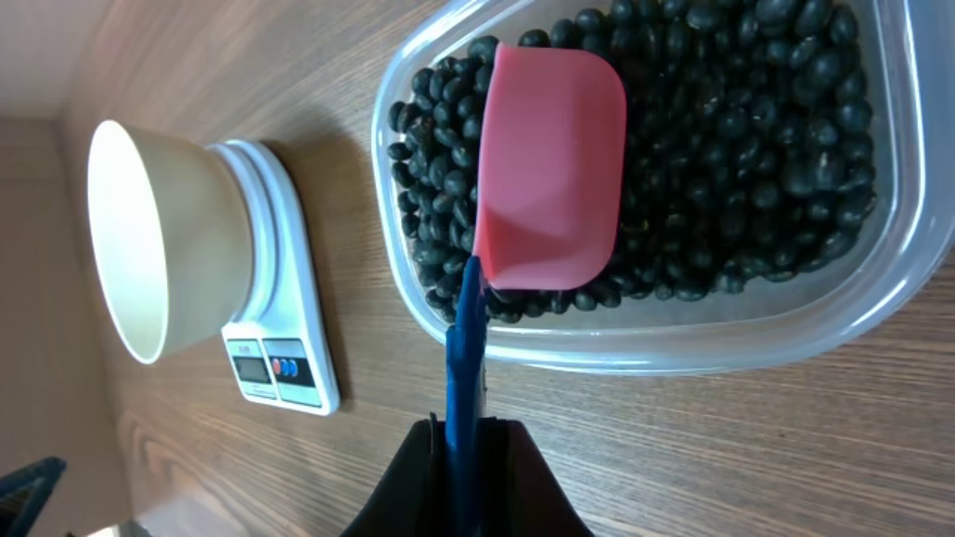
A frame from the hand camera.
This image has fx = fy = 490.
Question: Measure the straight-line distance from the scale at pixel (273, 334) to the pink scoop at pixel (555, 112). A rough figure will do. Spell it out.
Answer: thirteen inches

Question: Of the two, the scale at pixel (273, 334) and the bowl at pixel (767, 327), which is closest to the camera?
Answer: the bowl

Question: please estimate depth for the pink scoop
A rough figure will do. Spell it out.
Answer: five inches

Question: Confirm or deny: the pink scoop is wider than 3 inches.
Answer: no

